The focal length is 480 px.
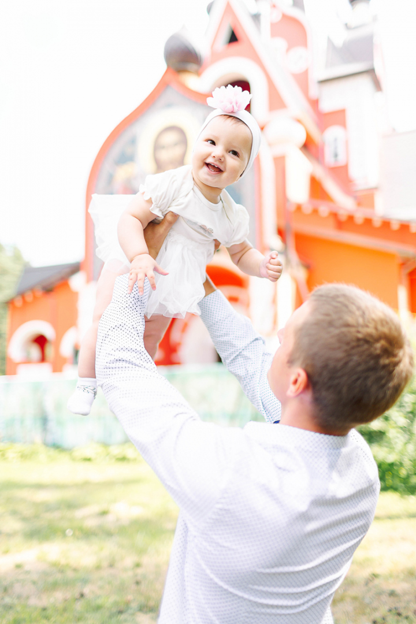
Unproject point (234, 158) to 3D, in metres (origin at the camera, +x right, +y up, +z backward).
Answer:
(0.08, 0.45, -1.39)

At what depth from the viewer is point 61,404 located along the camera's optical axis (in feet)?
26.8

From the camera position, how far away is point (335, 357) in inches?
37.3

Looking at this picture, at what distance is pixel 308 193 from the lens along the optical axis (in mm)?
10039

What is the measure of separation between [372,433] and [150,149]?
6447mm

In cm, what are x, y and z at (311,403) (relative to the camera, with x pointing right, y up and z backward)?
(22, -19, -100)

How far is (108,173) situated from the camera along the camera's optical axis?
9.45 meters

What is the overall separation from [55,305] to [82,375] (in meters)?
10.1

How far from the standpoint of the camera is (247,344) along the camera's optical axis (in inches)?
59.3

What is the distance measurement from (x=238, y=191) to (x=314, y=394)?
302 inches

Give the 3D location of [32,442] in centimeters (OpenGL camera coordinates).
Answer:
(-304, -226, -827)

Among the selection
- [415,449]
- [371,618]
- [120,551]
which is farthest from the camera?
[415,449]

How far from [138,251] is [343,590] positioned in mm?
3313

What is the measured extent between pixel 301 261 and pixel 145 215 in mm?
7801

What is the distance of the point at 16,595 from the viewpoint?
3.35m

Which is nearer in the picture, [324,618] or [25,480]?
[324,618]

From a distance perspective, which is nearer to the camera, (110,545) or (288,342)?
(288,342)

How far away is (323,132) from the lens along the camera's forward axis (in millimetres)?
12117

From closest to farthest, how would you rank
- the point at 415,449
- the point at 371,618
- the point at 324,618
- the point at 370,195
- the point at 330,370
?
the point at 330,370 < the point at 324,618 < the point at 371,618 < the point at 415,449 < the point at 370,195

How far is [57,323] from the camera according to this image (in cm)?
1086

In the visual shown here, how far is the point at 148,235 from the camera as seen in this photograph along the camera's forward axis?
1396 millimetres

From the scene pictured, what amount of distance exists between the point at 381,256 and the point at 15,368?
28.0 ft

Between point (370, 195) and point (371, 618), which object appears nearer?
point (371, 618)
